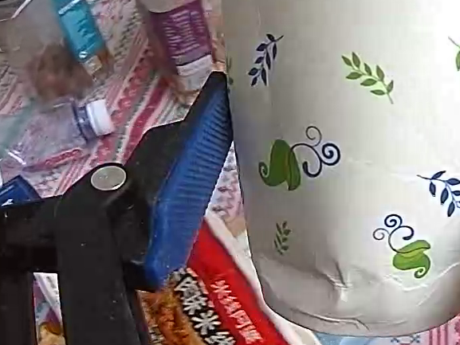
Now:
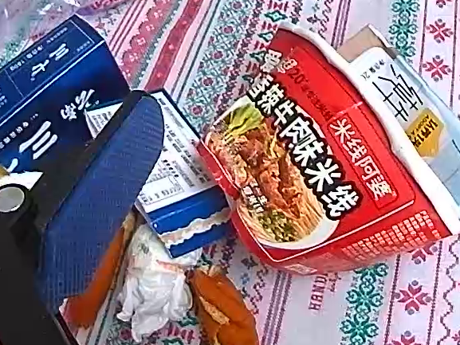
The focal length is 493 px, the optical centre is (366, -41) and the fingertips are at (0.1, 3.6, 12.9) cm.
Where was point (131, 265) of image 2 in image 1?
out of view
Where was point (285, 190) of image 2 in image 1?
[177, 332]
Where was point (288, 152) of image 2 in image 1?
[179, 303]
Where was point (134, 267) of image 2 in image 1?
out of view
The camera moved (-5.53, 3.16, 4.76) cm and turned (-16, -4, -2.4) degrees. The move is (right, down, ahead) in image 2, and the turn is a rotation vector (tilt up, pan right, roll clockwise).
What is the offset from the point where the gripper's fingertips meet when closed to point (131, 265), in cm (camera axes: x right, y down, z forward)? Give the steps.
Same point in image 1: out of view, so can't triangulate
Depth ≈ 19.1 cm
Right of the camera ≈ -11.8 cm
Down from the camera ≈ 15.4 cm
Offset = (right, down, depth) - fingertips = (-11.8, 15.4, 19.1) - (0.1, 3.6, 12.9) = (-11.9, 11.8, 6.2) cm
Between the fingers? no
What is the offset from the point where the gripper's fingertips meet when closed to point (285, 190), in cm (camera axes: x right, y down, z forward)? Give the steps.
Same point in image 1: (177, 332)
Lens distortion: too large to triangulate
Depth ≈ 19.3 cm
Right of the camera ≈ -3.5 cm
Down from the camera ≈ 9.9 cm
Offset = (right, down, depth) - fingertips = (-3.5, 9.9, 19.3) - (0.1, 3.6, 12.9) = (-3.6, 6.3, 6.4) cm
Between the fingers? no
